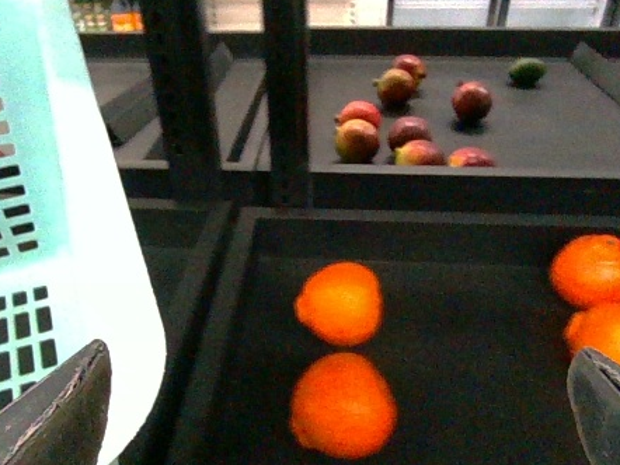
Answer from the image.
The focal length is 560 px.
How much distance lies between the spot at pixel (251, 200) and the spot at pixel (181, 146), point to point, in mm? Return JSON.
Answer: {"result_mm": 196}
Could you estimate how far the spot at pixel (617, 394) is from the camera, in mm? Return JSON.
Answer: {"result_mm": 88}
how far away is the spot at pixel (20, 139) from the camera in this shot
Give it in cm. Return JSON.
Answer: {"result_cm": 34.4}
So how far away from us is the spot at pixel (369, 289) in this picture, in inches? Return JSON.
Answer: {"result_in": 24.3}
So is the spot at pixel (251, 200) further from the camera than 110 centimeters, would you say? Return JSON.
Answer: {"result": false}
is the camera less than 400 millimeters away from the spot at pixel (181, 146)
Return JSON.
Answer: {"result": false}
